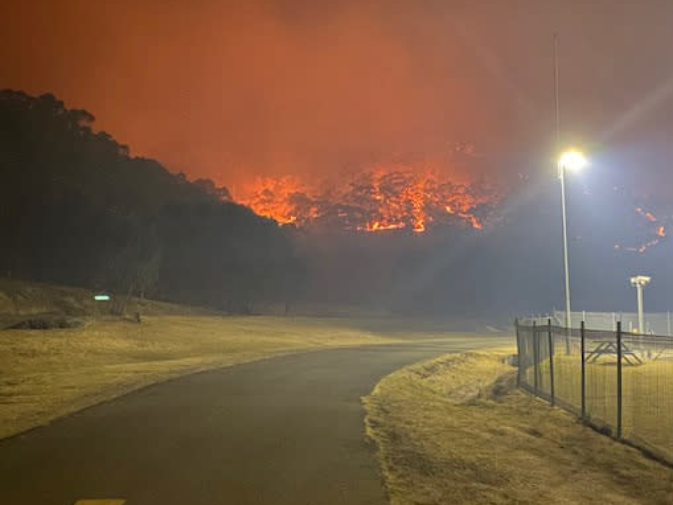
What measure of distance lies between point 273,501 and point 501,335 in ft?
218

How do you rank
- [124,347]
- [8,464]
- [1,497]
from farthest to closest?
[124,347]
[8,464]
[1,497]

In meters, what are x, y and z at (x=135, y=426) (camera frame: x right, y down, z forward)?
(-3.56, 3.08, 14.32)

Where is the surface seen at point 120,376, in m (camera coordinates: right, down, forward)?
(-6.58, 3.77, 24.62)

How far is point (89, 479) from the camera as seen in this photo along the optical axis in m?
10.0

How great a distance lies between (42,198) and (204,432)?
64.7m

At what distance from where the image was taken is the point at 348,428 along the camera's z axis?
14369mm

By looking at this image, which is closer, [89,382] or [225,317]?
[89,382]

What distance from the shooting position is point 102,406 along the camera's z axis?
1726 cm

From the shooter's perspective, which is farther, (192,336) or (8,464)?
(192,336)

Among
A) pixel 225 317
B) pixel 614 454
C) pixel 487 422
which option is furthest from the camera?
pixel 225 317

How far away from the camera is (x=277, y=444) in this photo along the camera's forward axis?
41.3 feet

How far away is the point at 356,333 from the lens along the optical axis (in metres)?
68.1

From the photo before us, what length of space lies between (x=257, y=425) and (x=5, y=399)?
7.56 metres

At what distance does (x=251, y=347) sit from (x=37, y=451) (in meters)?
35.2

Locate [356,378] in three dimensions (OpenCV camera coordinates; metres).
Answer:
(0.61, 3.87, 24.72)

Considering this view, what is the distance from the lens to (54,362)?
105 feet

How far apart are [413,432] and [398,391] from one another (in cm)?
741

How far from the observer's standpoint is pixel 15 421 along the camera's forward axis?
50.0ft

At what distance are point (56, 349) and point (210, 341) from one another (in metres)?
14.0

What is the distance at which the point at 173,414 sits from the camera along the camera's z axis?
15.9m

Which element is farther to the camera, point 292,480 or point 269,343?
point 269,343

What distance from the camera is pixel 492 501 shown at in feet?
30.9
